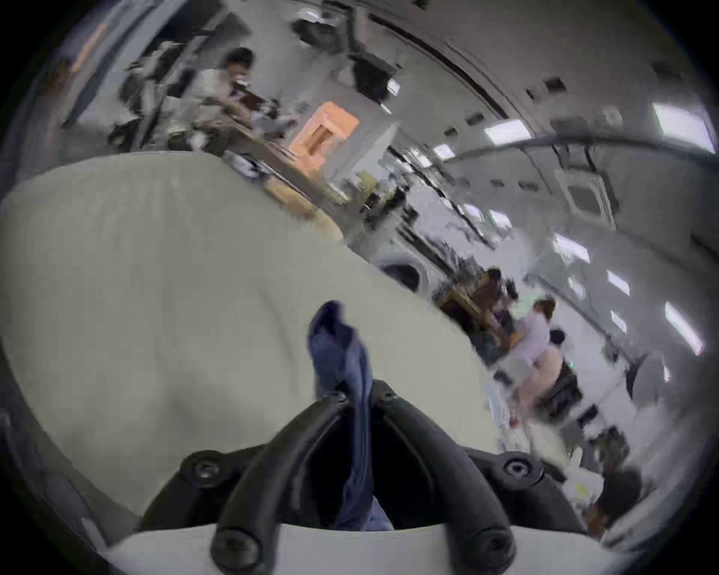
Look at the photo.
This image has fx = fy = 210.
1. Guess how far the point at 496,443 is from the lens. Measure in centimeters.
51.7 centimeters
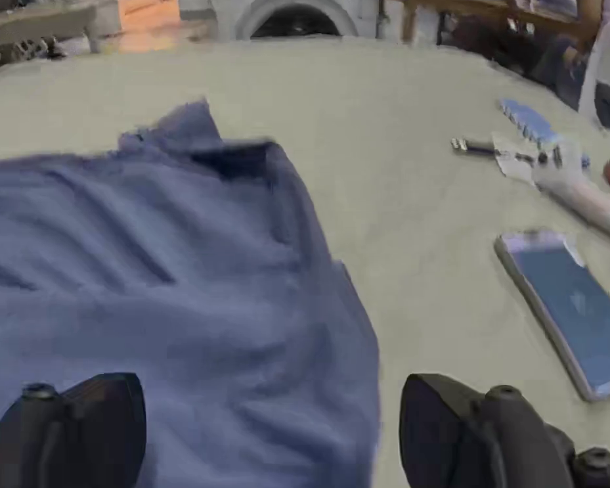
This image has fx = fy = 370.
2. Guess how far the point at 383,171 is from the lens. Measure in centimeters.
36.0 centimeters
